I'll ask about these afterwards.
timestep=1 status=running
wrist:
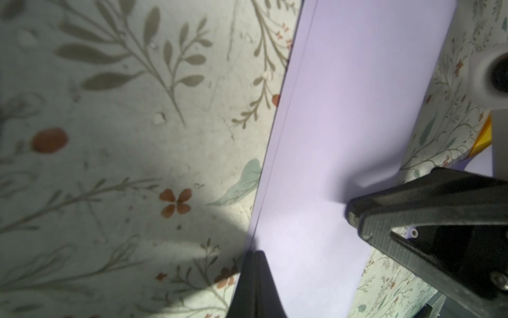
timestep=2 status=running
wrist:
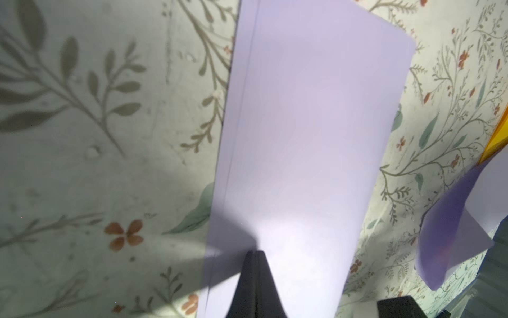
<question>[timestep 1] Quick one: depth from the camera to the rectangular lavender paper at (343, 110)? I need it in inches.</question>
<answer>About 3.7 in</answer>
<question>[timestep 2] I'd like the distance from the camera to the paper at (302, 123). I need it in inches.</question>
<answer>About 3.4 in</answer>
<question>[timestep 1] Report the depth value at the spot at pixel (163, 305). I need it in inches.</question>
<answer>About 3.0 in</answer>
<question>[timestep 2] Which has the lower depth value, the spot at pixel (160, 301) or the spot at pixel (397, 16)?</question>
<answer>The spot at pixel (160, 301)</answer>
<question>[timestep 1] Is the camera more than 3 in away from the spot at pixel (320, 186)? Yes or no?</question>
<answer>Yes</answer>
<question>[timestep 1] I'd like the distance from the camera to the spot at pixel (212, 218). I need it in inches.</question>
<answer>About 3.0 in</answer>
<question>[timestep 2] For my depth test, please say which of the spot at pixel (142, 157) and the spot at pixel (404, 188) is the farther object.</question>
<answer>The spot at pixel (404, 188)</answer>
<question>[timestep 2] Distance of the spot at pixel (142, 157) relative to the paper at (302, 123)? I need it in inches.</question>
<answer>About 2.7 in</answer>
